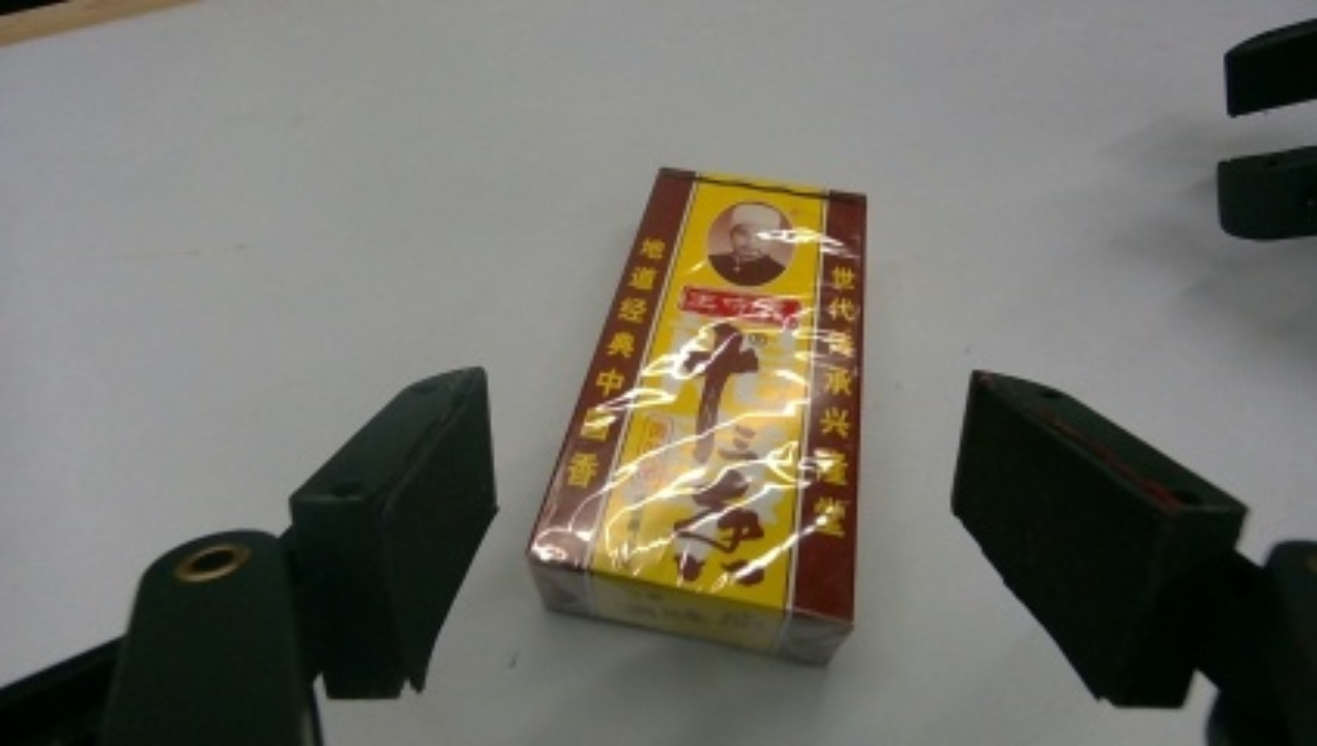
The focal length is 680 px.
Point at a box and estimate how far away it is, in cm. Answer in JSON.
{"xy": [694, 536], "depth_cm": 12.3}
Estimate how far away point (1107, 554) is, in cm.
6.9
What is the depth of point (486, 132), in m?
0.242
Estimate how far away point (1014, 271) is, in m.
0.201
